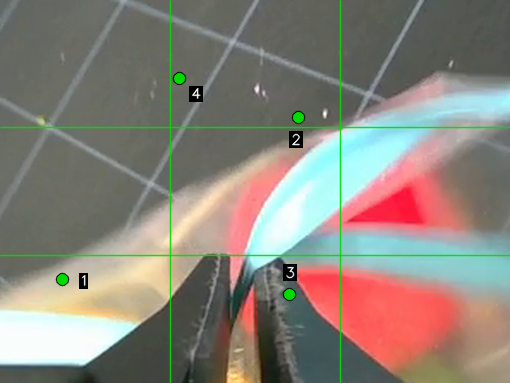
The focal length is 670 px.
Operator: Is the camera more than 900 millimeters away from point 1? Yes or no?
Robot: no
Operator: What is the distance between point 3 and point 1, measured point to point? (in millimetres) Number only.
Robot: 350
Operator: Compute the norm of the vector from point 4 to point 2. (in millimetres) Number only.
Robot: 94
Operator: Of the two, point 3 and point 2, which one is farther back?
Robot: point 2
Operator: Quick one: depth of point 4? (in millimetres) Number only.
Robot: 454
